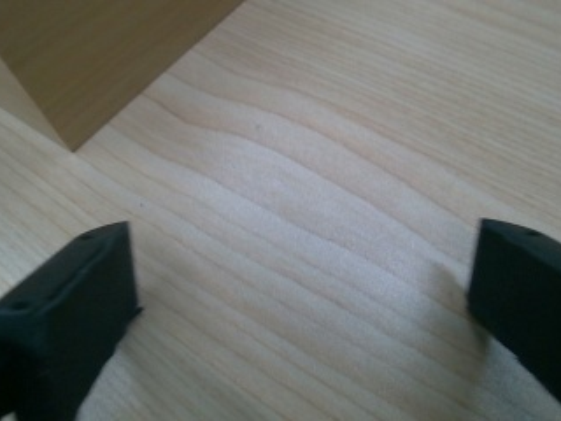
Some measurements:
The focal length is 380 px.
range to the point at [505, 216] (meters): 0.112
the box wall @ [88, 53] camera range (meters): 0.105
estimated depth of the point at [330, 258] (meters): 0.104
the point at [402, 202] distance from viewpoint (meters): 0.113
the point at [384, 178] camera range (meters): 0.117
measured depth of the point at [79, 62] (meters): 0.104
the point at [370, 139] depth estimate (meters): 0.124
